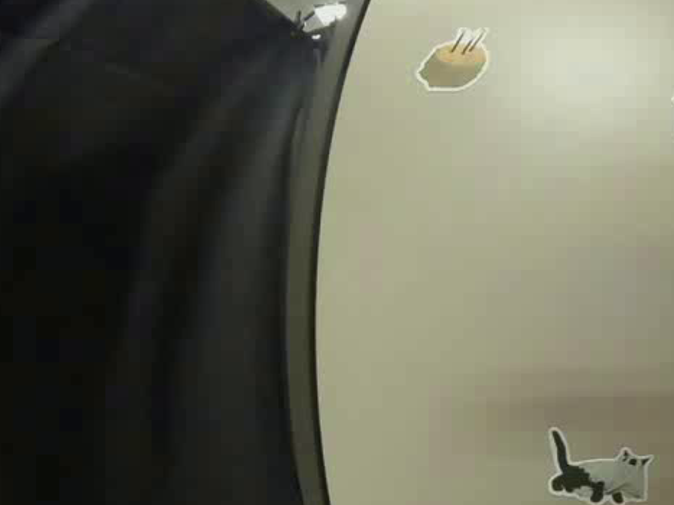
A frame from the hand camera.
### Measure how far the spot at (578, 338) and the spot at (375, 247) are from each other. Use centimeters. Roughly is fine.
11 cm

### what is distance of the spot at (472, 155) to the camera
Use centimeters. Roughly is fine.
22 cm

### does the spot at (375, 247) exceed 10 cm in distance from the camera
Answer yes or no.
Yes

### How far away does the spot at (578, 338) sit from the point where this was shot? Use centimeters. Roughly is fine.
19 cm

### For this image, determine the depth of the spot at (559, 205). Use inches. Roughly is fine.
8 in

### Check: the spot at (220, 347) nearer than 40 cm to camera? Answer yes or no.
No

